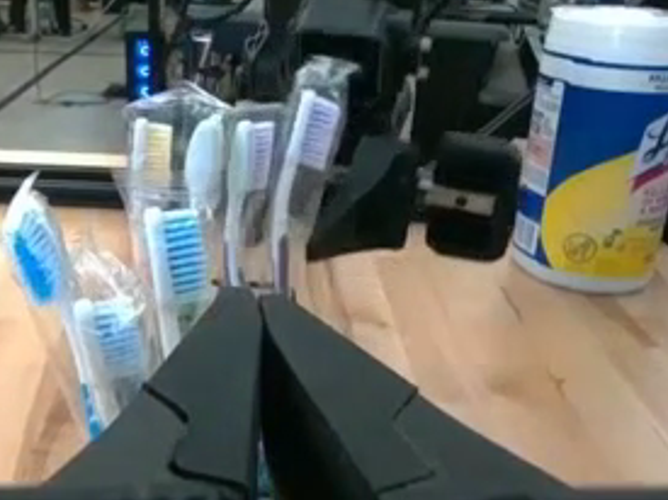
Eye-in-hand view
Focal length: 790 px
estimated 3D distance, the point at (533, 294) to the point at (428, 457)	0.699m.
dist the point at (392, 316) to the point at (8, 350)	0.310m.
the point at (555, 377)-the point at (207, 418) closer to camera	The point at (207, 418).
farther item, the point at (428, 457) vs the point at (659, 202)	The point at (659, 202).
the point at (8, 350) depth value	0.556m.
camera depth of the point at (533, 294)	0.746m.
